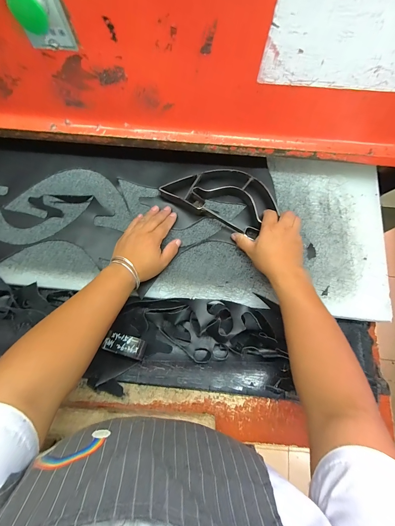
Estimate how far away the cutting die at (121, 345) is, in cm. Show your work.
Edge pixels: (104, 339), (144, 351)
Physical size: about 7.4 cm
Size in pixels = sqrt((144 - 104)^2 + (351 - 339)^2) = 42 px
Focal length: about 240 px
Distance = focal length * physical size / size in pixels = 240 * 7.4 / 42 = 42.3 cm
